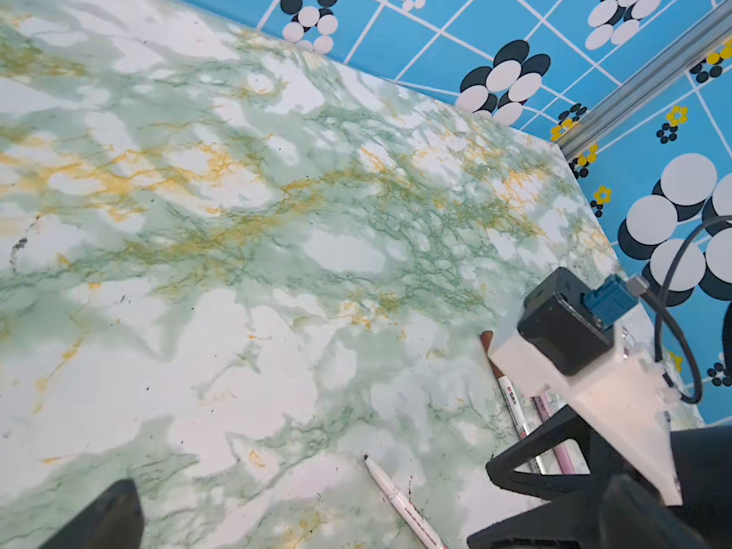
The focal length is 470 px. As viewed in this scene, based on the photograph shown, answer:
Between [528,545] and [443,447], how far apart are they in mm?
156

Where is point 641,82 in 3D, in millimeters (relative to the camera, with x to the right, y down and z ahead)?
(464, -304, 765)

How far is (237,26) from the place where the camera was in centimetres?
46.0

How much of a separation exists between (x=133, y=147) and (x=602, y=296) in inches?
12.32

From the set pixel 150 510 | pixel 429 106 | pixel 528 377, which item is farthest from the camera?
pixel 429 106

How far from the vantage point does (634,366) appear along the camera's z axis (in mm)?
203

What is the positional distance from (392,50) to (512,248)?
28.3cm

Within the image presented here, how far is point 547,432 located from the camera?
0.865 ft

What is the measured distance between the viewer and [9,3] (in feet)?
1.065

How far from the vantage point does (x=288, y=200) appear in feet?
1.302

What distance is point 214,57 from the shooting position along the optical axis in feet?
1.380

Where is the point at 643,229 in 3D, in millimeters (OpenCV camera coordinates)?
(468, -74, 786)

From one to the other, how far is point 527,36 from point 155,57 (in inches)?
19.48

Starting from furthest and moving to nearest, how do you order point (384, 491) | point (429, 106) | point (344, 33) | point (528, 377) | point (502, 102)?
1. point (502, 102)
2. point (429, 106)
3. point (344, 33)
4. point (384, 491)
5. point (528, 377)

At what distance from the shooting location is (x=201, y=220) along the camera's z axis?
341 mm

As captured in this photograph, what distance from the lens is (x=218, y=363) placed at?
0.995 feet

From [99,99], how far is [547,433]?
1.186ft

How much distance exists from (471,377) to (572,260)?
1.035ft

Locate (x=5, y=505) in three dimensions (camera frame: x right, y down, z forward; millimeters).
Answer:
(-161, 95, 221)

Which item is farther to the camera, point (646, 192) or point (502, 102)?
point (646, 192)

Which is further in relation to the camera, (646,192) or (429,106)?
(646,192)

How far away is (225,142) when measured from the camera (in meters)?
0.385
